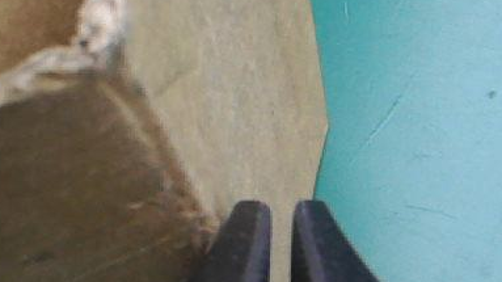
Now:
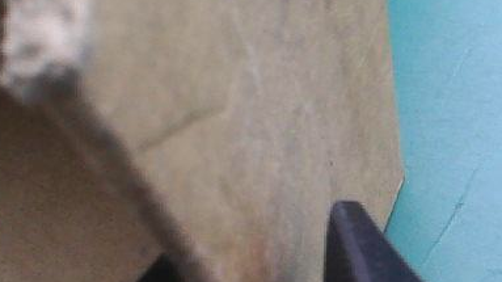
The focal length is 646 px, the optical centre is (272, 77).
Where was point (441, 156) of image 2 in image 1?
[385, 64]
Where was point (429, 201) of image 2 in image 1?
[371, 99]
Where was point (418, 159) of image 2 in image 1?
[366, 65]
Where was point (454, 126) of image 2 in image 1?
[399, 40]
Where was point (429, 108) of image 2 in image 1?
[380, 24]
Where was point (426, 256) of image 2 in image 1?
[364, 142]
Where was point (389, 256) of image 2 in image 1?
on the gripper
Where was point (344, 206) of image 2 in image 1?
on the gripper
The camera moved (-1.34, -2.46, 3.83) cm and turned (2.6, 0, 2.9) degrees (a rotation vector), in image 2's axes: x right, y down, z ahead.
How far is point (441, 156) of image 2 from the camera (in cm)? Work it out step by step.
Same point in image 1: (385, 64)
Lens distortion: small
With the camera's turn undone = (385, 64) rotated by (-2.6, 0, -2.9) degrees = (385, 88)
Disparity in y = 88 - 156 = -68 px
Pixels from centre = 88 - 77 = 11 px
Depth = (focal length * move down - pixels from centre * move ahead) / disparity = (646 * (-2.46) - 11 * 3.83) / (-68) = (-1589.16 - 42.13) / (-68) = -1631.29 / (-68) = 24.0 cm
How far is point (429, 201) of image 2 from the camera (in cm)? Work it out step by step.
Same point in image 1: (371, 99)
Lens distortion: small
With the camera's turn undone = (371, 99) rotated by (-2.6, 0, -2.9) degrees = (373, 123)
Disparity in y = 123 - 201 = -78 px
Pixels from centre = 123 - 77 = 46 px
Depth = (focal length * move down - pixels from centre * move ahead) / disparity = (646 * (-2.46) - 46 * 3.83) / (-78) = (-1589.16 - 176.18) / (-78) = -1765.34 / (-78) = 22.6 cm
